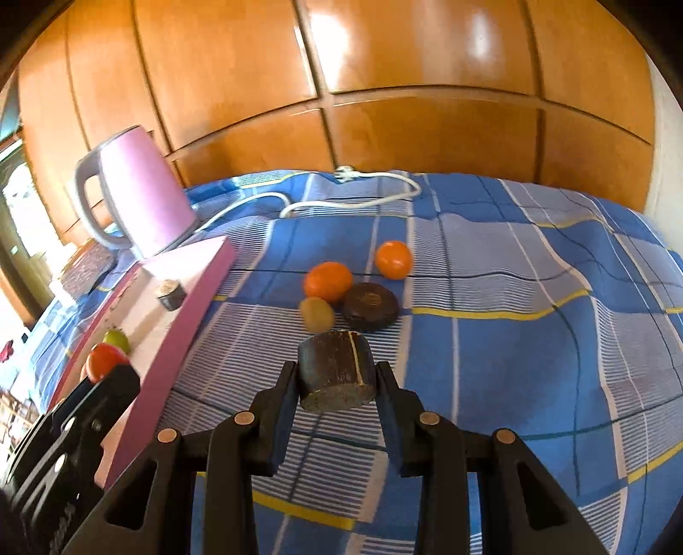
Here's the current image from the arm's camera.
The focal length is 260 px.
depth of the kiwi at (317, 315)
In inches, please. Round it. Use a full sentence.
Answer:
From where the picture was taken, the kiwi at (317, 315) is about 8 inches away.
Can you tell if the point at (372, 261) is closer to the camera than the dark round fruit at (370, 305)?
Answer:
Nope.
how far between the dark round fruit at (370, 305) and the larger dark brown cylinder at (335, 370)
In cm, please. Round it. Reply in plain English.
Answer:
Straight-line distance, the dark round fruit at (370, 305) to the larger dark brown cylinder at (335, 370): 9 centimetres.
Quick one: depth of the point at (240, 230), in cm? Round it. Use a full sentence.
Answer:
Along the camera's viewing axis, the point at (240, 230) is 35 centimetres out.
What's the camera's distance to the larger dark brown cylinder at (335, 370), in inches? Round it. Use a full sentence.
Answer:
The larger dark brown cylinder at (335, 370) lies at roughly 4 inches from the camera.
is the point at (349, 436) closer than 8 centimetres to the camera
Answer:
Nope.
